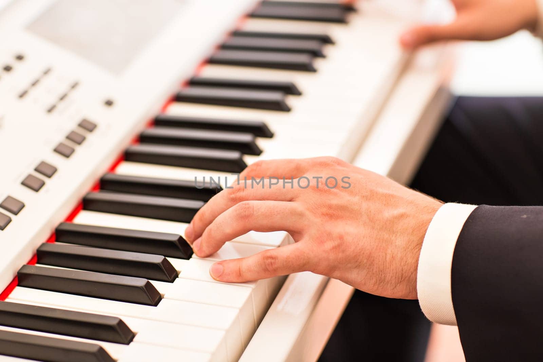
how long is the black piano key at pixel (107,261) Answer: Approximately 9.1 cm.
how long is the white shirt cuff at pixel (440,262) Answer: Approximately 7.3 cm.
What distance is the white shirt cuff at pixel (440,262) from the camera at? Answer: Approximately 51.2 cm.
